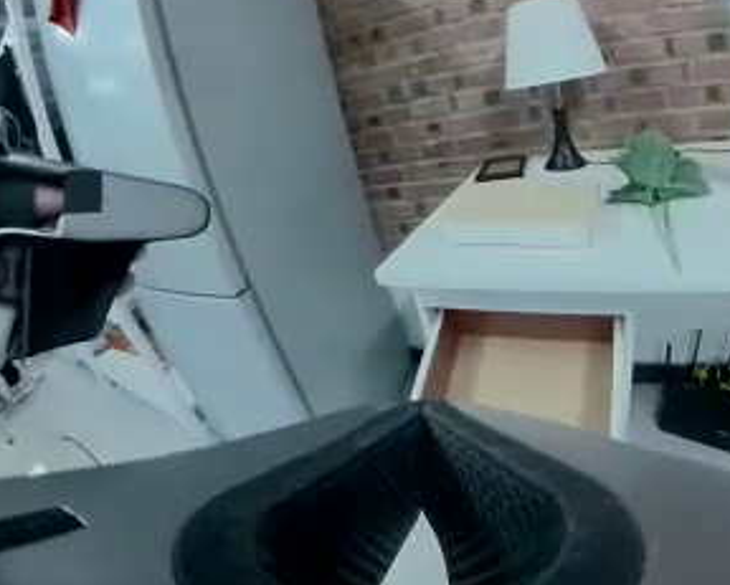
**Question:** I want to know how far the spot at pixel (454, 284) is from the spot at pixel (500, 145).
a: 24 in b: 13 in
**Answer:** a

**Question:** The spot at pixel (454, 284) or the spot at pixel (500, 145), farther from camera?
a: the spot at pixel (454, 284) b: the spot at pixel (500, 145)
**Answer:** b

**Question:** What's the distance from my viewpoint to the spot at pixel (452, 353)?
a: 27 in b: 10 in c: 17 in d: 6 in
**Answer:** a

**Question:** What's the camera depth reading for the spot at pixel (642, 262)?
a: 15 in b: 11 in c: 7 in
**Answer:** a

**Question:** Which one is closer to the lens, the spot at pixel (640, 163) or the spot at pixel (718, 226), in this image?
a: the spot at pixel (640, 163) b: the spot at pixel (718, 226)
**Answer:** b

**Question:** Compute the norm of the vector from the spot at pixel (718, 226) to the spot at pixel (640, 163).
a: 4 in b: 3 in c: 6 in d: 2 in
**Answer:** c

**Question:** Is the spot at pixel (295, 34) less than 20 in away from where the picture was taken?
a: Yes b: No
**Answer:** b

